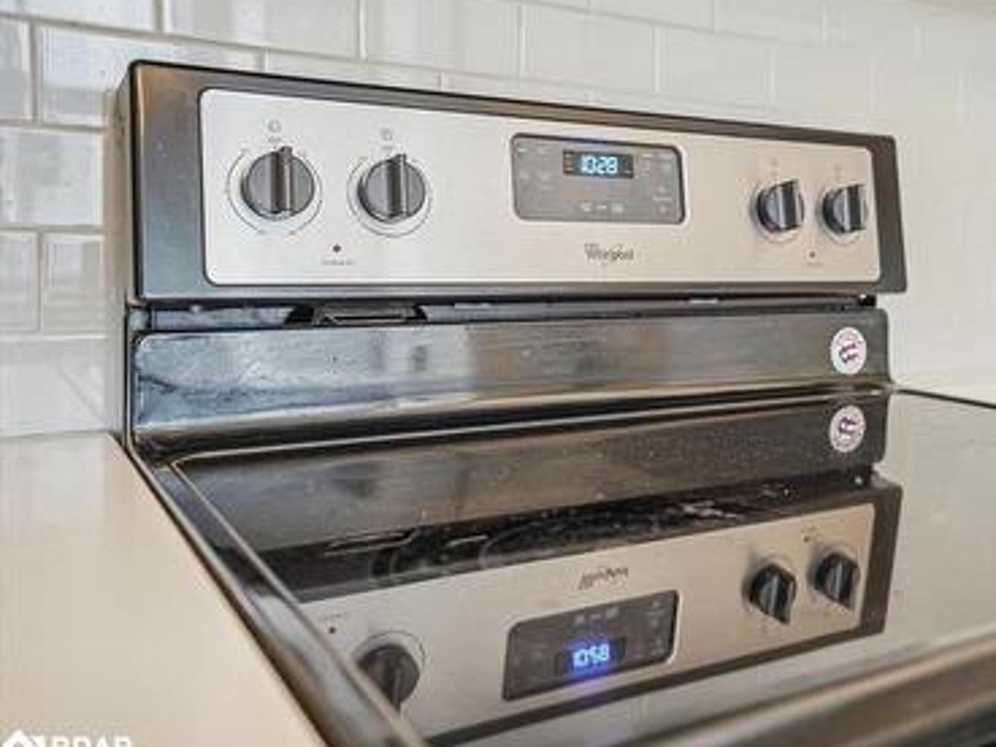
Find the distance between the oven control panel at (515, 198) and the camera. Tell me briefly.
Around 1.4 metres.
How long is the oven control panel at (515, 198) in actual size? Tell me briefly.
About 0.6 metres, I think.
